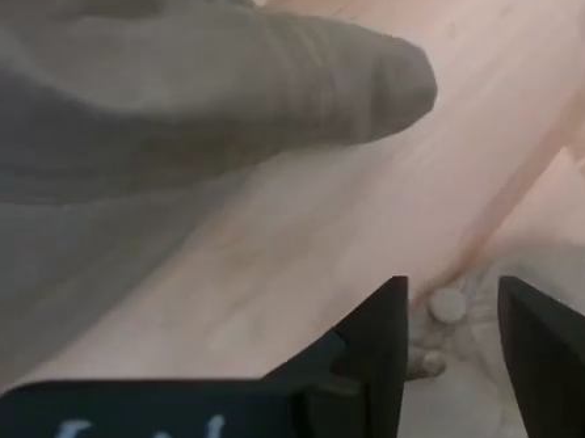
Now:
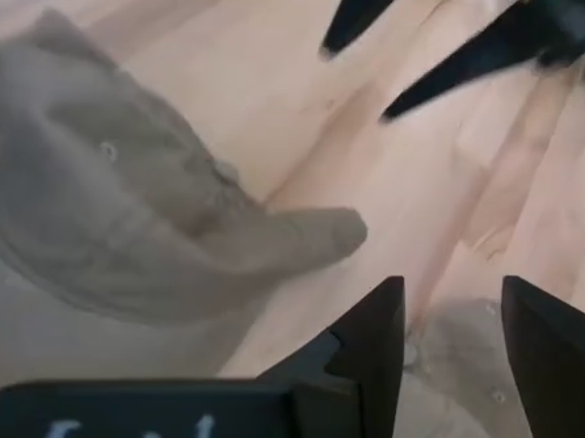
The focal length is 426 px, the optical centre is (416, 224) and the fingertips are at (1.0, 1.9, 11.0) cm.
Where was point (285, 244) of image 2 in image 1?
[262, 78]
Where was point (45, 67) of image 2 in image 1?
out of view
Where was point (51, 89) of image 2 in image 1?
out of view
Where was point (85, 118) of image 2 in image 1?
out of view
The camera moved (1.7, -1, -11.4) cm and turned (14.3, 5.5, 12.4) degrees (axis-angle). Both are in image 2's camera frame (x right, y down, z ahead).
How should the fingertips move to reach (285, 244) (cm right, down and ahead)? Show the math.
In image 1: (262, 78)
Lens distortion: small
Without the rotation = (262, 78) rotated by (-14.3, -5.5, -12.4) degrees = (205, 225)
Shift in x = 205 - 285 = -80 px
Pixels from centre = 205 - 416 = -211 px
Depth = (focal length * move right - pixels from centre * move ahead) / shift = (426 * 1.7 - (-211) * (-11.4)) / (-80) = (724.2 - 2405.4) / (-80) = -1681.2 / (-80) = 21.0 cm
Right of the camera = (x - centre x) * depth / focal length = (285 - 416) * 21.0 / 426 = -6.5 cm
Down from the camera = (y - centre y) * depth / focal length = (244 - 224) * 21.0 / 426 = 1.0 cm
From the fingertips = (right, down, depth) - fingertips = (-6.5, 1.0, 21.0) - (1.0, 1.9, 11.0) = (-7.5, -0.9, 10.0) cm
Between the fingers? no
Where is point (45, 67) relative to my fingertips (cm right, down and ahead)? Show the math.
In image 1: out of view, so can't triangulate
Depth ≈ 17.3 cm
Right of the camera ≈ -15.3 cm
Down from the camera ≈ -6.5 cm
From the fingertips = (right, down, depth) - fingertips = (-15.3, -6.5, 17.3) - (1.0, 1.9, 11.0) = (-16.3, -8.4, 6.3) cm
Between the fingers? no
